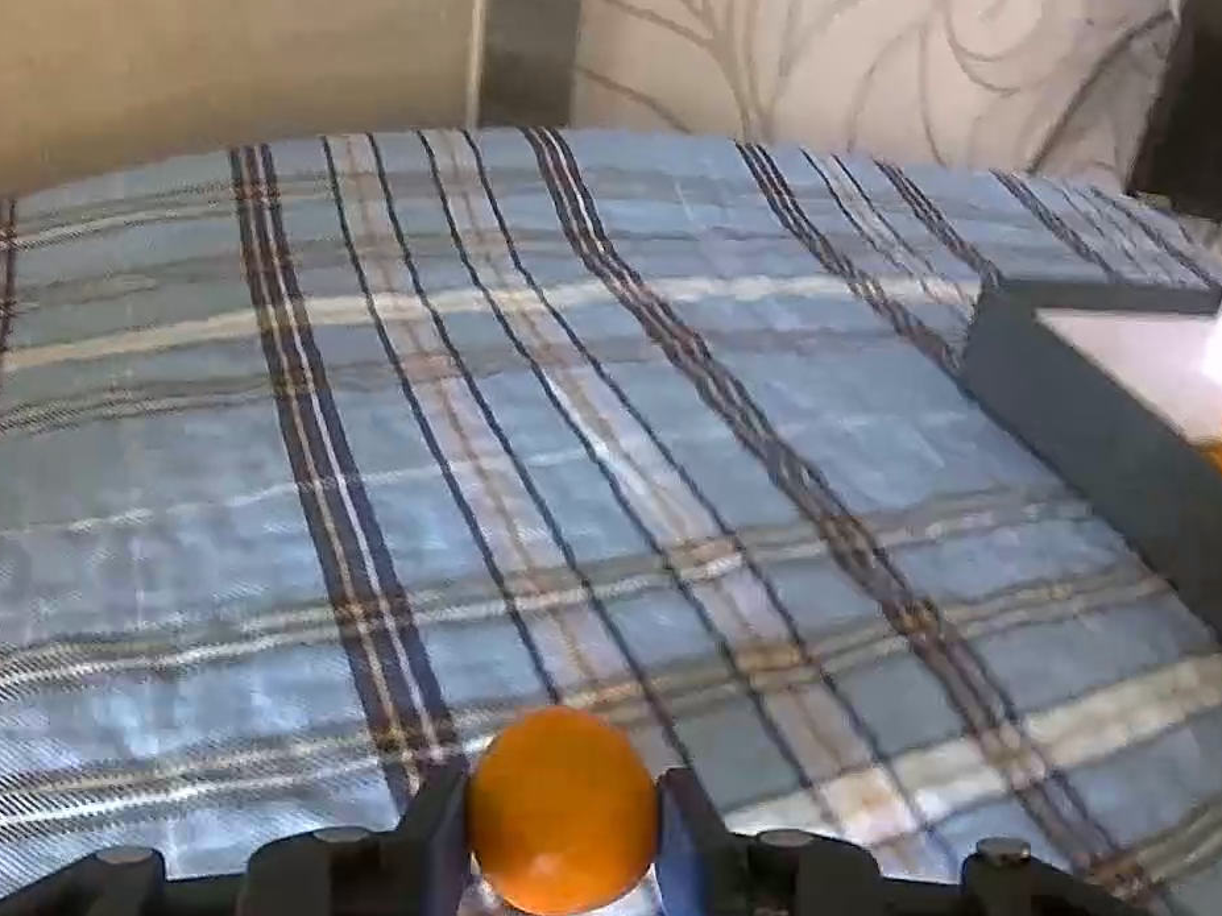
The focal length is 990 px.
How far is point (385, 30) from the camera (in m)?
0.438
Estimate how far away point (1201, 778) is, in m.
0.199
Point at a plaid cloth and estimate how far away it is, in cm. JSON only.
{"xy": [262, 475], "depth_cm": 25.0}
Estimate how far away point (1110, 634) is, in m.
0.237
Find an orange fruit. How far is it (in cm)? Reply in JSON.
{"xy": [563, 796], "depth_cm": 13.3}
